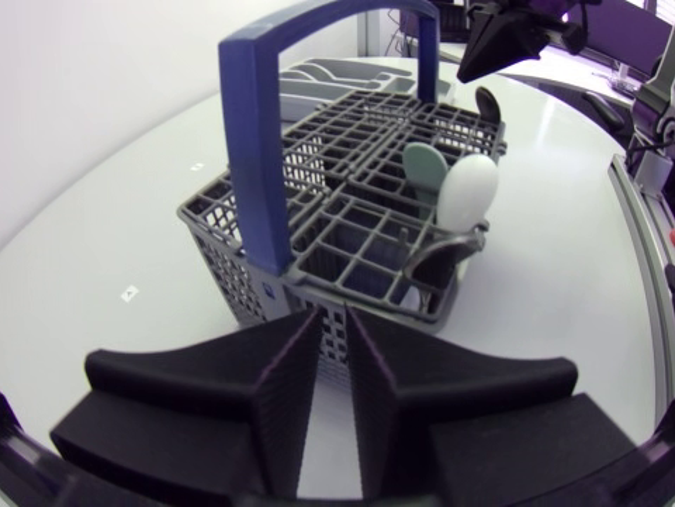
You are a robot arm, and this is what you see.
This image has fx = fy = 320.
Tell me the distance from the viewpoint to point x=107, y=226. In m, please. Answer: About 0.35 meters from the camera.
Find the depth of point x=263, y=216. In m, please. Answer: Looks like 0.11 meters.
Work out how far point x=124, y=188 is from the camera's viewpoint. In m, please. Answer: Maybe 0.41 meters.
Point x=331, y=30 — depth, in m? Answer: About 1.05 meters.
In this picture, how far from the camera is point x=560, y=66, in m? Answer: 1.05 meters or so.
Order point x=263, y=33 and point x=350, y=52 by distance to the camera: which is closest? Answer: Point x=263, y=33 is nearer.
Measure how far point x=263, y=216 and point x=331, y=30 are from each other. In m, please. Answer: It comes to 1.28 meters.
Measure point x=107, y=226 to point x=263, y=33, straight line. In m, please. Answer: Looks like 0.40 meters.
